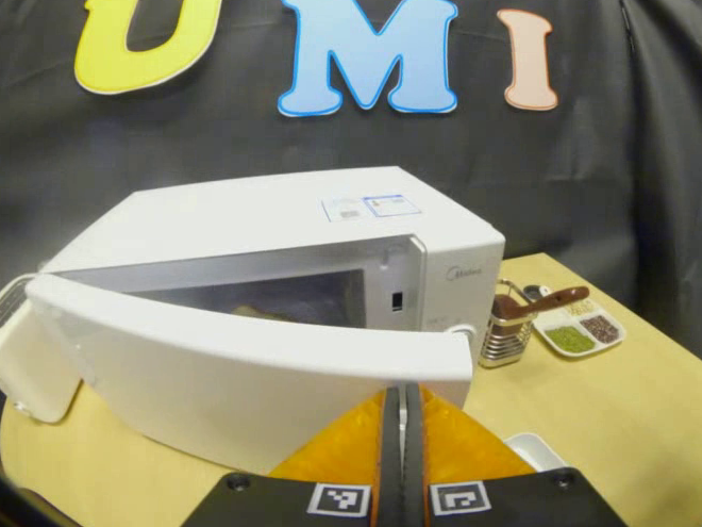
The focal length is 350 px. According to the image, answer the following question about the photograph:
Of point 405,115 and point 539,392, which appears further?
point 405,115

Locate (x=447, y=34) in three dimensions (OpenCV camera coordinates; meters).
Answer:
(0.178, -0.527, 0.522)

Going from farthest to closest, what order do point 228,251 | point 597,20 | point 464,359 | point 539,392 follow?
point 597,20, point 539,392, point 228,251, point 464,359

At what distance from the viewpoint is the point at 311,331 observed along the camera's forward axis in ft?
0.533

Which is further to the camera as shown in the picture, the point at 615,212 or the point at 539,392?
the point at 615,212

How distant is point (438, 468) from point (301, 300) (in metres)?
0.404

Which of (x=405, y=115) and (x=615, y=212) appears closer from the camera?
(x=405, y=115)

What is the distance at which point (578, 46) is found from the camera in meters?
0.565

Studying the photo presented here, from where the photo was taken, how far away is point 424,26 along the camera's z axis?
19.94 inches

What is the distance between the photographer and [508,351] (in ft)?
1.454

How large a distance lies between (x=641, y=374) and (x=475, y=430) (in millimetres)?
522

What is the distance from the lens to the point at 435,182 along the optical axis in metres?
0.682

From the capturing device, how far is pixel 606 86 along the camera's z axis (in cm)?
60.0

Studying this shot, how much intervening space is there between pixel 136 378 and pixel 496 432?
39.5 cm

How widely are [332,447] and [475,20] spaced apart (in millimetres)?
824

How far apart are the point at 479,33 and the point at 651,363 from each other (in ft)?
2.701

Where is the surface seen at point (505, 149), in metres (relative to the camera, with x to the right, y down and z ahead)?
(0.348, -0.293, 0.674)

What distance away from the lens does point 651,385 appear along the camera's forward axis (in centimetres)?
34.4

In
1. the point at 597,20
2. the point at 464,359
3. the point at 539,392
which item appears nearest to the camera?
the point at 464,359

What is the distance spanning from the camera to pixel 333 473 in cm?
8.2

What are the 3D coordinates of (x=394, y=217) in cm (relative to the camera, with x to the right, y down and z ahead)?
(4.0, -4.8, 31.3)

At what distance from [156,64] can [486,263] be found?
632mm

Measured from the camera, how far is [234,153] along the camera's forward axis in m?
0.560
